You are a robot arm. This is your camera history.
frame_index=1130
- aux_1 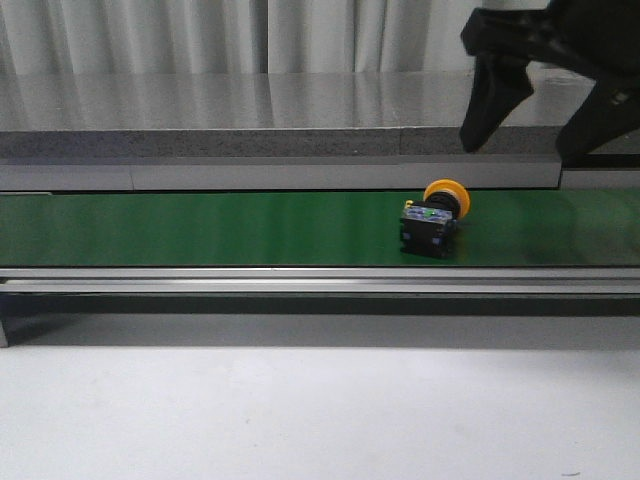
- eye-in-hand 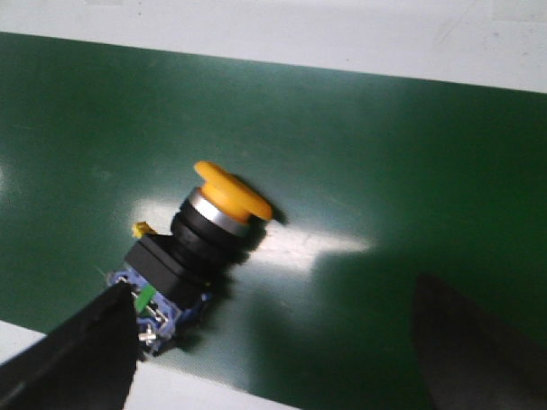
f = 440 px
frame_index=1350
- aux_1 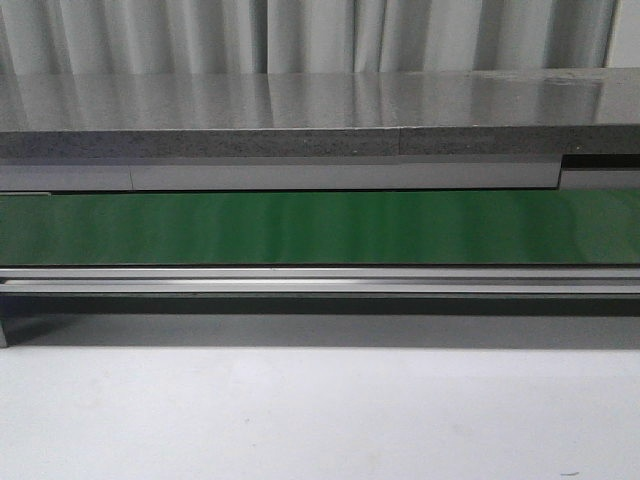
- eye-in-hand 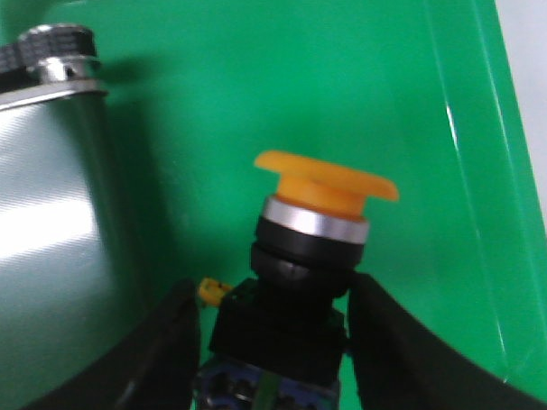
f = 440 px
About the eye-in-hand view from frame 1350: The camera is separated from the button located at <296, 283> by ten centimetres.
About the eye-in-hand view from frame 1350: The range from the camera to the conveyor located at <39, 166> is seventeen centimetres.
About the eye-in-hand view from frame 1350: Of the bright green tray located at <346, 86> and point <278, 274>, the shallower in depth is point <278, 274>.
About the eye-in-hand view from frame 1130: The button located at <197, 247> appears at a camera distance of eighteen centimetres.
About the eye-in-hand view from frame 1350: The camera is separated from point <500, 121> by twenty-two centimetres.
